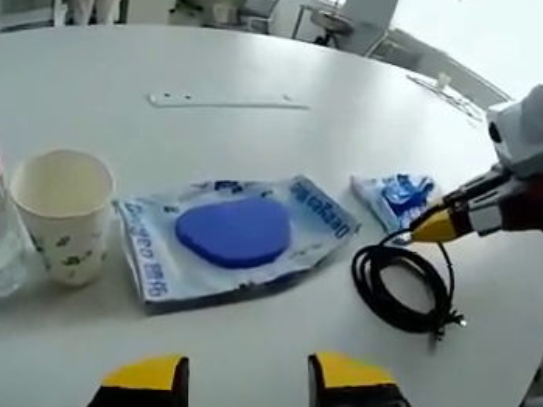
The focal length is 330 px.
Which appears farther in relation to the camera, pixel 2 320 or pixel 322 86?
pixel 322 86

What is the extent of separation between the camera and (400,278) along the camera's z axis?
31.5 centimetres

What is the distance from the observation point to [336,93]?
0.733 meters

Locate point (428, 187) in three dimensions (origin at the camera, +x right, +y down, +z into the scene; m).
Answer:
(0.221, -0.024, 0.426)

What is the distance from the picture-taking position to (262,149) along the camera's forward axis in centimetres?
42.9

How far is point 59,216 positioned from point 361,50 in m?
1.649

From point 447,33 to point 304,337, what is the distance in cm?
281.3

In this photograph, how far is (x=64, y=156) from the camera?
0.639ft

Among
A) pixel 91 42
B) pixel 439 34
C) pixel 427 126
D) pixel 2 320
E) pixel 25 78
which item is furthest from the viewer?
pixel 439 34

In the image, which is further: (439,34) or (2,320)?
(439,34)

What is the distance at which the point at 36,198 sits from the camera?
7.25 inches

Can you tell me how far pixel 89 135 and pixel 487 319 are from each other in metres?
0.520

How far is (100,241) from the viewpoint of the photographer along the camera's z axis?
19.5 centimetres

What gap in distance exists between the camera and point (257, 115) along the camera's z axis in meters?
0.509

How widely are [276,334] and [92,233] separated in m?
0.147

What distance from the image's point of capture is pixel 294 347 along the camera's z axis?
22.6cm

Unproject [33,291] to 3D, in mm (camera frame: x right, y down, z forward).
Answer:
(-174, 64, 189)

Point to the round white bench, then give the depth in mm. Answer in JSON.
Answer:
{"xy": [255, 75], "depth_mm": 668}
